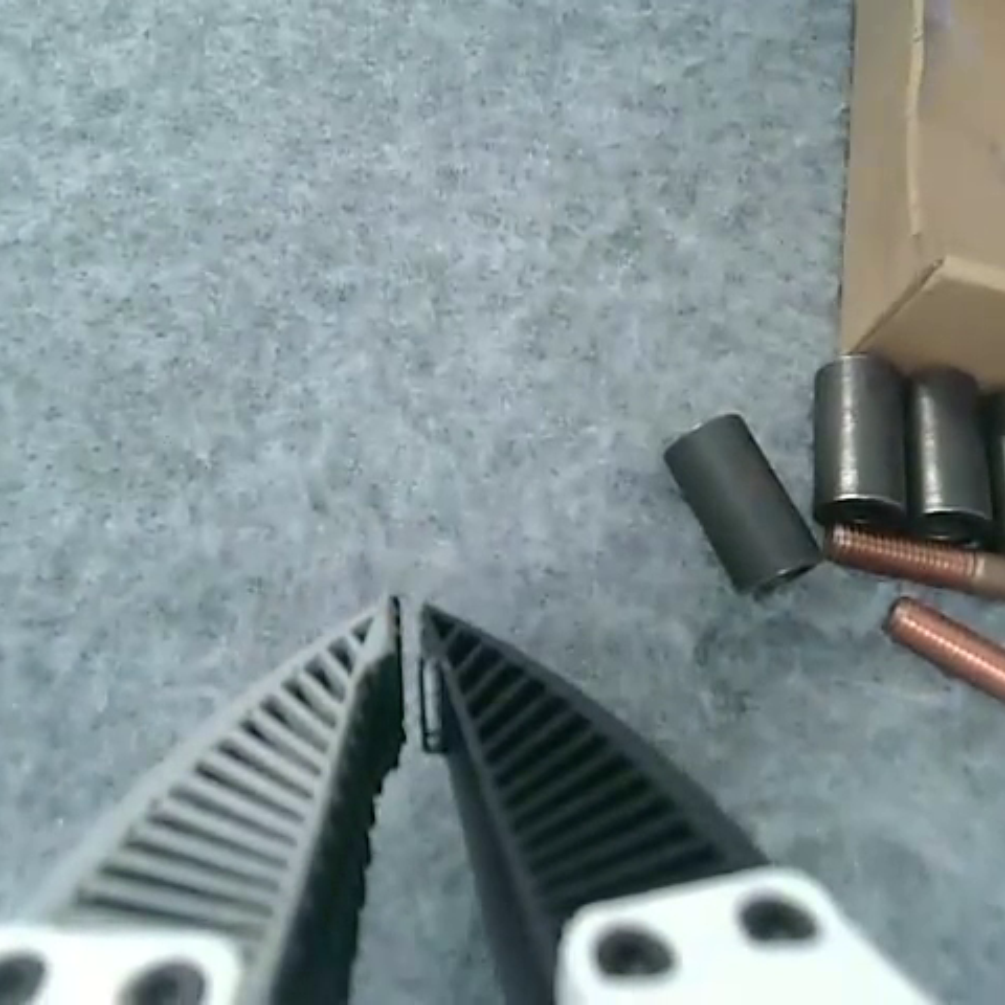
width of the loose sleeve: 1.6 centimeters
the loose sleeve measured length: 3.2 centimeters
